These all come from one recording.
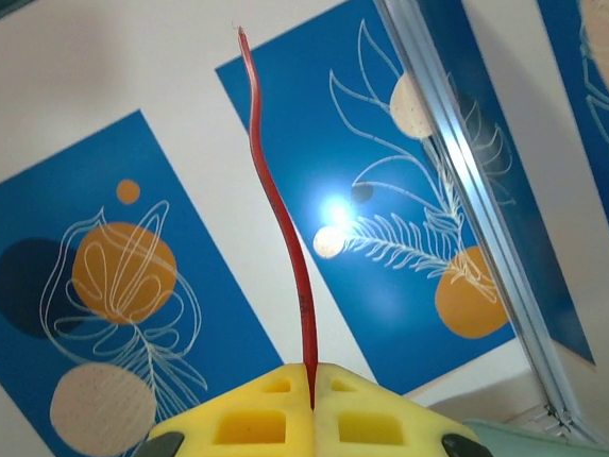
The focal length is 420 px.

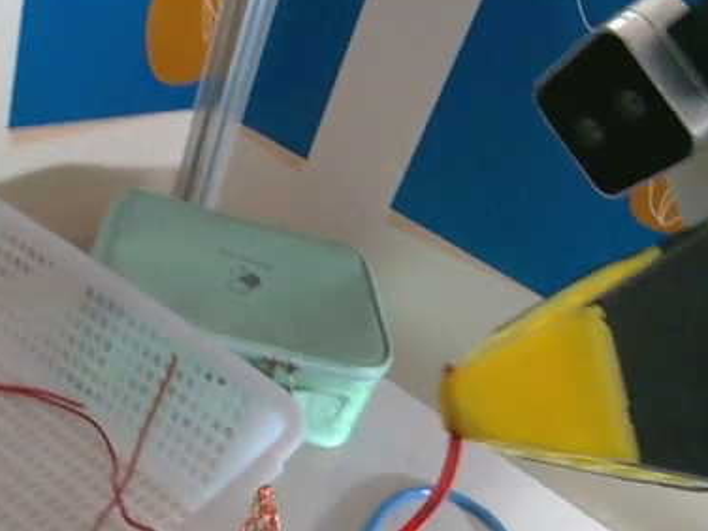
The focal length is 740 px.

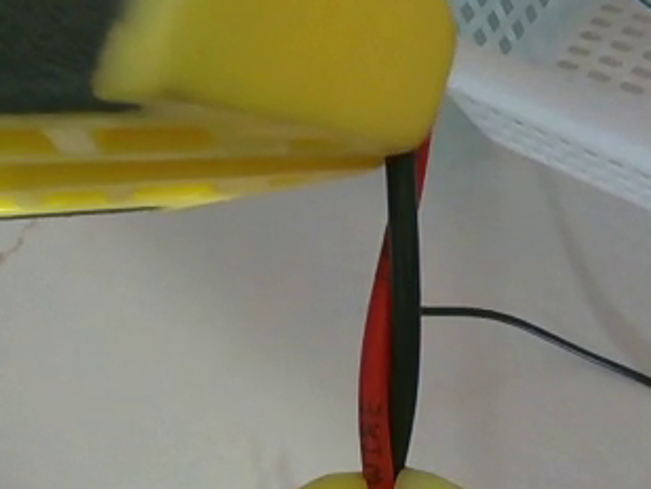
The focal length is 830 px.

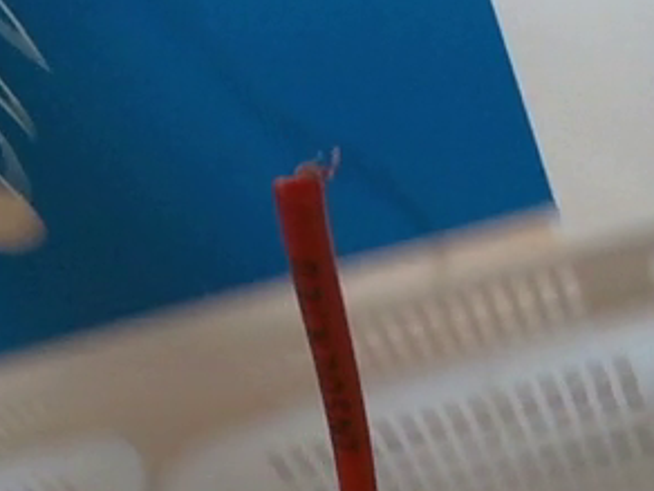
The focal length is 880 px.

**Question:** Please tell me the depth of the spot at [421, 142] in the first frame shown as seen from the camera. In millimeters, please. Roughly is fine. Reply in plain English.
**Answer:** Seen from the camera, the spot at [421, 142] in the first frame shown lies at a depth of 648 mm.

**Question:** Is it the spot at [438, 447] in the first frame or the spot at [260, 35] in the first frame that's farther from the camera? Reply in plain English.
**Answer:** Comparing the spot at [438, 447] in the first frame with the spot at [260, 35] in the first frame, the object at greater depth is the spot at [260, 35] in the first frame.

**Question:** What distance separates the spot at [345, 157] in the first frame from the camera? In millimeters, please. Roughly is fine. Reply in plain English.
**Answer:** Seen from the camera, the spot at [345, 157] in the first frame lies at a depth of 644 mm.

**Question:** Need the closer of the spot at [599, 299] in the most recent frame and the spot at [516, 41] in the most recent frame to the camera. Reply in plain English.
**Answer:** Between the spot at [599, 299] in the most recent frame and the spot at [516, 41] in the most recent frame, the one more in the foreground is the spot at [516, 41] in the most recent frame.

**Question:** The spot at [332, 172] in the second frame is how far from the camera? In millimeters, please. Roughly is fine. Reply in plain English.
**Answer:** The depth of the spot at [332, 172] in the second frame is 821 mm.

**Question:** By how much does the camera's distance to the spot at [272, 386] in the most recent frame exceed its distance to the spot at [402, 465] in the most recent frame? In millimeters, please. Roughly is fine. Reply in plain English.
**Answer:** The additional distance from the camera to the spot at [272, 386] in the most recent frame, beyond the spot at [402, 465] in the most recent frame, is 71 mm.

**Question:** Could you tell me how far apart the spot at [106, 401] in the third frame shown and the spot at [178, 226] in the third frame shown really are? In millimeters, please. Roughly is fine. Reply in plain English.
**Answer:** The distance separating the spot at [106, 401] in the third frame shown and the spot at [178, 226] in the third frame shown is roughly 87 mm.

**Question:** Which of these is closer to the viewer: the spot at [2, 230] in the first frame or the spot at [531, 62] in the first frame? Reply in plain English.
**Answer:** Comparing the spot at [2, 230] in the first frame and the spot at [531, 62] in the first frame, the smaller distance from the camera belongs to the spot at [531, 62] in the first frame.

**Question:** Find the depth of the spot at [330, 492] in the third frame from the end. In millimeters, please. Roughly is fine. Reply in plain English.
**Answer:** Seen from the camera, the spot at [330, 492] in the third frame from the end lies at a depth of 576 mm.

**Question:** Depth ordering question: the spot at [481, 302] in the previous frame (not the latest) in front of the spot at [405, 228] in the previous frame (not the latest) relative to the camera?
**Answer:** no

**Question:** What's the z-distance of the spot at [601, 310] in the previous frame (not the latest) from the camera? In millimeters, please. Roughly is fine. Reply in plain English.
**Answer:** The spot at [601, 310] in the previous frame (not the latest) has a depth from the camera of 304 mm.

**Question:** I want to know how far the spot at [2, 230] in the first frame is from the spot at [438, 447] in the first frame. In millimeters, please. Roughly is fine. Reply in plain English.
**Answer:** The actual distance between the spot at [2, 230] in the first frame and the spot at [438, 447] in the first frame is close to 738 mm.

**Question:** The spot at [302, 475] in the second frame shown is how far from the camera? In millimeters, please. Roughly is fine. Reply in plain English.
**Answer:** The camera sees the spot at [302, 475] in the second frame shown at a depth of 581 mm.

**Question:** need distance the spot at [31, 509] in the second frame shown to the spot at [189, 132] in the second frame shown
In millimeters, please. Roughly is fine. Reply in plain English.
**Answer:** From the spot at [31, 509] in the second frame shown to the spot at [189, 132] in the second frame shown it is 516 mm.

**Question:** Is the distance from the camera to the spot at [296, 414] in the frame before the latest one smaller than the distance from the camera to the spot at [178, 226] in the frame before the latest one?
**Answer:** yes

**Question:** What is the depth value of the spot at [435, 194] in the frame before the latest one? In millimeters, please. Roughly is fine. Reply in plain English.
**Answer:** The range from the camera to the spot at [435, 194] in the frame before the latest one is 356 mm.

